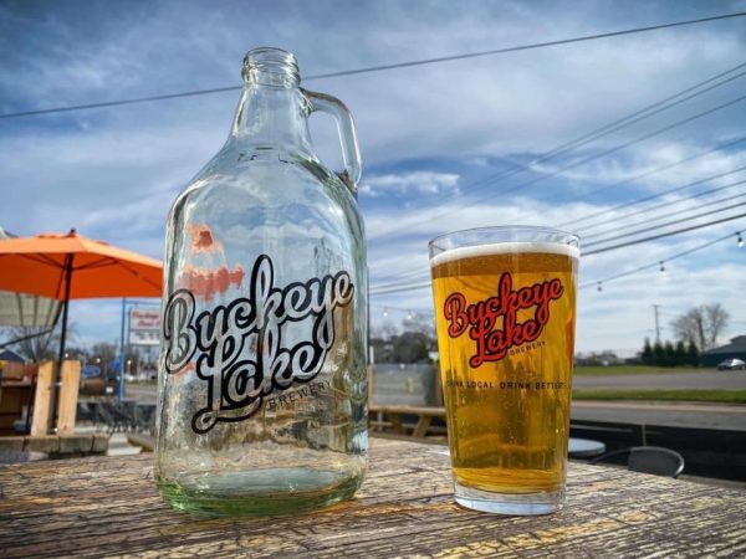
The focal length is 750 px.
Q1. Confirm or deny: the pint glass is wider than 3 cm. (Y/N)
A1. Y

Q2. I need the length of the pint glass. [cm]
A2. It's 16.1 cm long.

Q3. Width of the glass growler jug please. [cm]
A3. Around 11.7 cm, I'd say.

